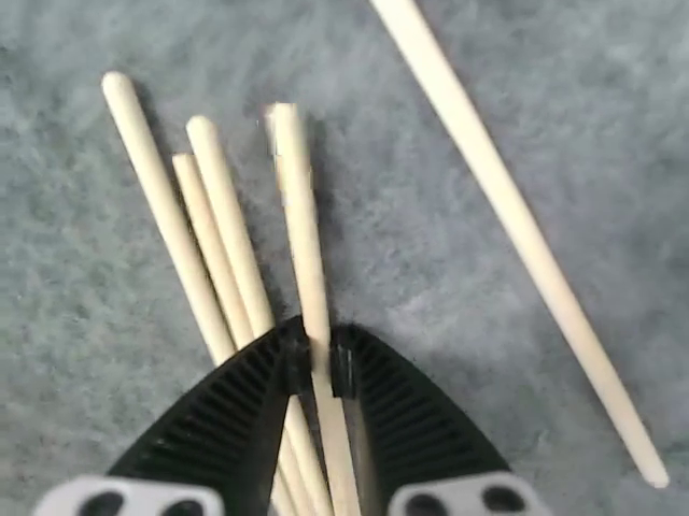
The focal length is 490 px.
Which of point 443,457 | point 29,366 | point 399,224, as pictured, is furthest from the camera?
point 29,366

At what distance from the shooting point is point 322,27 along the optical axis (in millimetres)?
98

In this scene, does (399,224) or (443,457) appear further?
(399,224)

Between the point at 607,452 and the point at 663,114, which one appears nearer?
the point at 663,114

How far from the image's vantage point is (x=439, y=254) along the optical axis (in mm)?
119

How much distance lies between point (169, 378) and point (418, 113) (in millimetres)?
101

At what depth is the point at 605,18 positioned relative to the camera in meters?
0.093

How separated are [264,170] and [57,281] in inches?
2.58

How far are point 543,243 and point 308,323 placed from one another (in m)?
0.059

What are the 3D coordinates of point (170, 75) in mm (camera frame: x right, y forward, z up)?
(-36, 104, 38)

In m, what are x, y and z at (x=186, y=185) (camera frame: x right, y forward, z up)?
(-0.036, 0.116, 0.016)

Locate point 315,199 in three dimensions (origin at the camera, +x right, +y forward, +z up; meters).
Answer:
(-0.006, 0.116, 0.013)

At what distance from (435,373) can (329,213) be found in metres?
0.054

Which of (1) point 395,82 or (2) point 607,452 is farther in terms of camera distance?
(2) point 607,452

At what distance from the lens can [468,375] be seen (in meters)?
0.133

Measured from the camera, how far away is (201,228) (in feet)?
0.397

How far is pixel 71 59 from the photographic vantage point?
4.08 inches

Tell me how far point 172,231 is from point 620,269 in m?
0.108

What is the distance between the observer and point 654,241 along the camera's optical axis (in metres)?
0.113

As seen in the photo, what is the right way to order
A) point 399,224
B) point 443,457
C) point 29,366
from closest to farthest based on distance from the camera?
point 443,457 < point 399,224 < point 29,366

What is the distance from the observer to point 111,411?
6.01 inches

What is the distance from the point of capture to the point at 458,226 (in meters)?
0.115

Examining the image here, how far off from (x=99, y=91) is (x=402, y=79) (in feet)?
0.215
